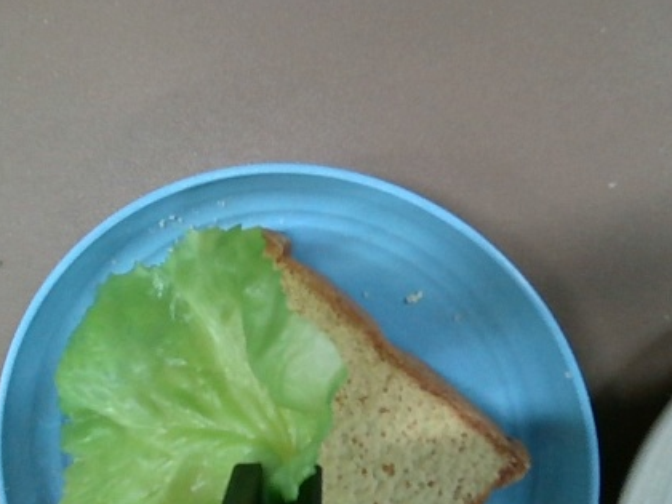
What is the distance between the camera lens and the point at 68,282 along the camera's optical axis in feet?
0.633

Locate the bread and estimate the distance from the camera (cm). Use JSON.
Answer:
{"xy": [405, 428], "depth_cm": 19.6}

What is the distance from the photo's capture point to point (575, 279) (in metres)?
0.211

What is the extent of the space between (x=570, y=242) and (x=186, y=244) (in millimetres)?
128

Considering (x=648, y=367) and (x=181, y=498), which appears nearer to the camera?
(x=181, y=498)

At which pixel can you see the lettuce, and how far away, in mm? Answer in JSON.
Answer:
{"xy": [183, 389], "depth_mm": 158}

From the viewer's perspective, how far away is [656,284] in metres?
0.208

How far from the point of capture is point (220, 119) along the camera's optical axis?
8.75 inches

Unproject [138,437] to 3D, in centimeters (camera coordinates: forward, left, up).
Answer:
(16.0, 5.2, -4.9)

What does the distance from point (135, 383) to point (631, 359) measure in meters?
0.161

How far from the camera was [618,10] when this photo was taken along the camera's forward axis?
0.681 feet

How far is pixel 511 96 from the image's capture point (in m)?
0.212

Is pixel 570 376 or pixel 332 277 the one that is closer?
pixel 570 376

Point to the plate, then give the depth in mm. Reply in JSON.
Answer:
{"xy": [508, 312], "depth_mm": 195}

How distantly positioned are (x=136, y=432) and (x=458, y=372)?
0.104 meters

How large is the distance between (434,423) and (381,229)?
0.064m

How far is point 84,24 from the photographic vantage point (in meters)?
0.226

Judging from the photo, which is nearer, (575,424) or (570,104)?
(575,424)

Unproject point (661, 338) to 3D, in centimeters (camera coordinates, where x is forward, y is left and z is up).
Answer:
(20.9, -10.9, -2.9)

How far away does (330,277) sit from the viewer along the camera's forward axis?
0.682ft
